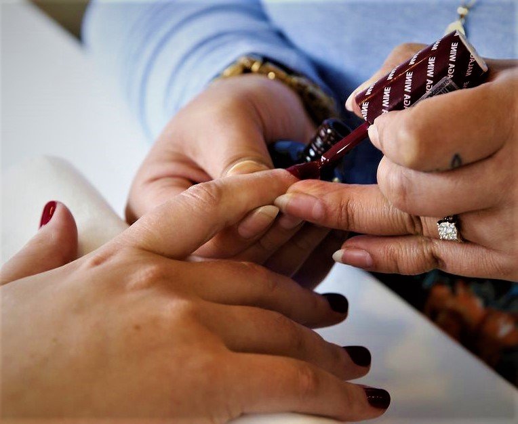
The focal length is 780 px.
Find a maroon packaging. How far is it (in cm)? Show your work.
Position in the image: (425, 77)
Opposite edges: (360, 107), (476, 53)
Size in the image = sqrt((476 - 360)^2 + (107 - 53)^2) = 128 px
Physical size ≈ 4.5 cm
Distance from the camera = focal length * physical size / size in the image = 780 * 4.5 / 128 = 27.4 cm
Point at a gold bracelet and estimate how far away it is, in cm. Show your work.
Position in the image: (291, 80)
Opposite edges: (237, 59), (337, 112)
Size in the image = sqrt((337 - 237)^2 + (112 - 59)^2) = 113 px
Physical size ≈ 6.0 cm
Distance from the camera = focal length * physical size / size in the image = 780 * 6.0 / 113 = 41.4 cm
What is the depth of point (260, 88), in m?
0.389
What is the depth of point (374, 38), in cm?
40.9
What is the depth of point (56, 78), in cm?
56.8
